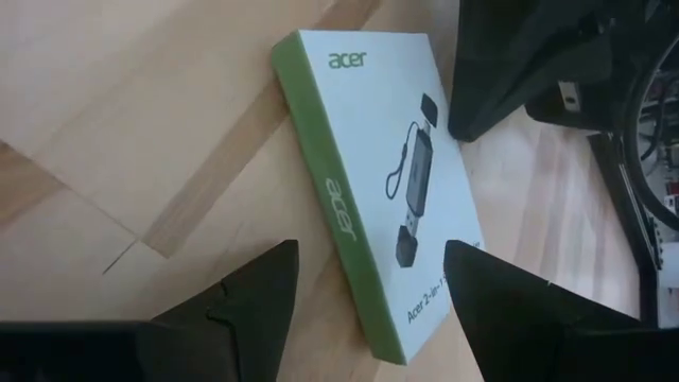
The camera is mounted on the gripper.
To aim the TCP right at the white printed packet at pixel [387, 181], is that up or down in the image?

Up.

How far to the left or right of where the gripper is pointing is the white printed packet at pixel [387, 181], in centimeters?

Right: 0.5 centimeters.

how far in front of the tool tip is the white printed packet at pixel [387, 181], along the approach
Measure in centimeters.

~1.3 centimeters.

